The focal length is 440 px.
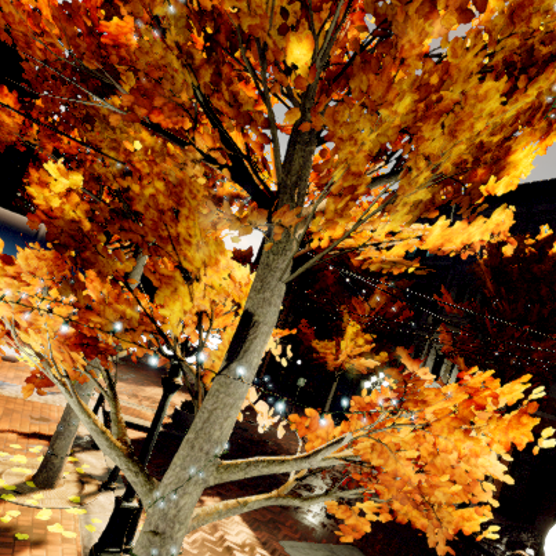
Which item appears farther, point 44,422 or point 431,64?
point 44,422

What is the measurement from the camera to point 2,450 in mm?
8490

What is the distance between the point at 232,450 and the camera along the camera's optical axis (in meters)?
13.6

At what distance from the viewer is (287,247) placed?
333 centimetres

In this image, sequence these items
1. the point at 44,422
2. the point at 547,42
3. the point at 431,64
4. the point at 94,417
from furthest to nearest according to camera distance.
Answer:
1. the point at 44,422
2. the point at 547,42
3. the point at 94,417
4. the point at 431,64

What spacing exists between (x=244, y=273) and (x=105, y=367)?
160 centimetres

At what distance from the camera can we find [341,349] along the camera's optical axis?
20.7 meters

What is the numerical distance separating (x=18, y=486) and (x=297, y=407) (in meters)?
20.1

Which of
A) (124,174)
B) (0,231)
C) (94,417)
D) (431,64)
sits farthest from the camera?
(0,231)

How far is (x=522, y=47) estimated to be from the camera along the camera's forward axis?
128 inches

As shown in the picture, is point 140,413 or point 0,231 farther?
point 140,413

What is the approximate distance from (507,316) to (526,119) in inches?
466

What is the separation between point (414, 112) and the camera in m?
2.51

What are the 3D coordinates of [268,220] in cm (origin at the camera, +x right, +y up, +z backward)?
(-6, 42, -339)

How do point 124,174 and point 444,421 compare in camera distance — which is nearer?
point 444,421

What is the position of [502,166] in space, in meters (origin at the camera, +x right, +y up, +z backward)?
(1.71, 0.83, -3.27)

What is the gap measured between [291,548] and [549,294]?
34.3ft

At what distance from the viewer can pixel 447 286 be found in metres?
22.3

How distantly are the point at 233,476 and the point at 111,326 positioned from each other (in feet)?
4.41

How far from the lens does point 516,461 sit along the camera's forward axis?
16348 millimetres

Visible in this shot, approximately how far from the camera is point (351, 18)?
2561 millimetres

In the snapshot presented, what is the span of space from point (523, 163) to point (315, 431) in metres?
2.74

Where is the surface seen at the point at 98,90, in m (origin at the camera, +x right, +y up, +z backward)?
(-2.75, 2.88, -7.38)
